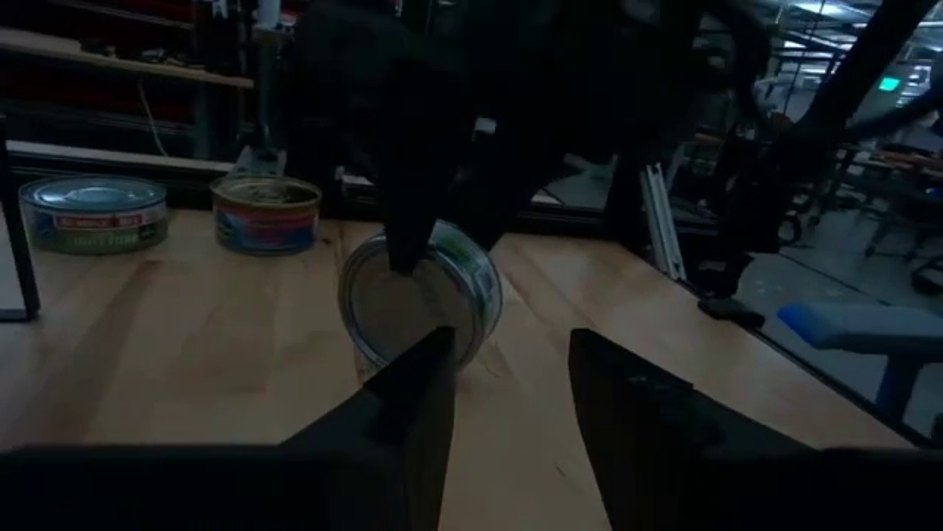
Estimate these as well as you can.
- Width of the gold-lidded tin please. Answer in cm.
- 8 cm
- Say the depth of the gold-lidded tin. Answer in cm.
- 36 cm
